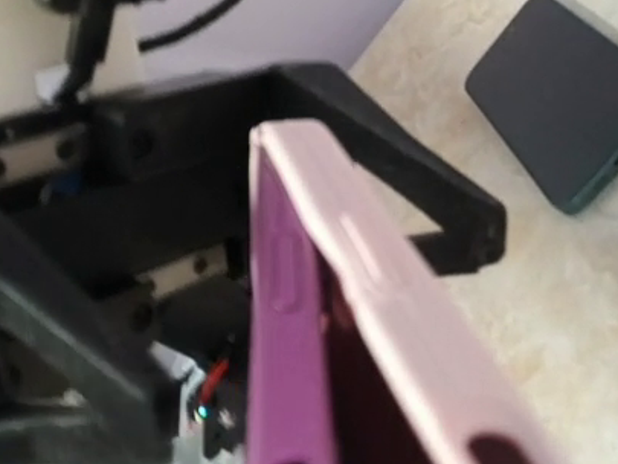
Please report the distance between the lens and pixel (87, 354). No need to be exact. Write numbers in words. eleven centimetres
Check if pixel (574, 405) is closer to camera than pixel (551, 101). yep
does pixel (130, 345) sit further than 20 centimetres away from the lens nope
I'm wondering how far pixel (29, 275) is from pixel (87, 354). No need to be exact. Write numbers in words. two centimetres
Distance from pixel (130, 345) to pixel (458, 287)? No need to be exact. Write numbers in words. twenty-seven centimetres
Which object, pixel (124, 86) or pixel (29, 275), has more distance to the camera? pixel (124, 86)
